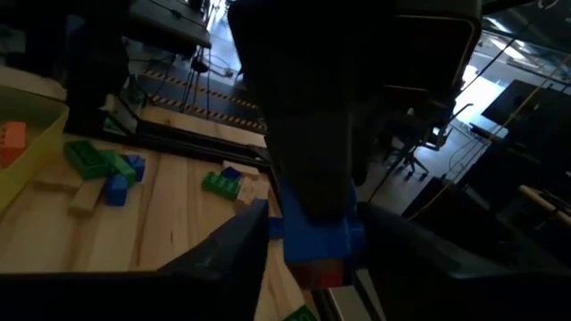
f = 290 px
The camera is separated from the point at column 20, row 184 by 363 millimeters.
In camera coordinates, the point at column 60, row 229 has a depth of 348 millimeters.
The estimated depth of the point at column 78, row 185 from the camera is 396 millimeters.
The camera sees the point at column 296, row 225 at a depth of 89 millimeters.
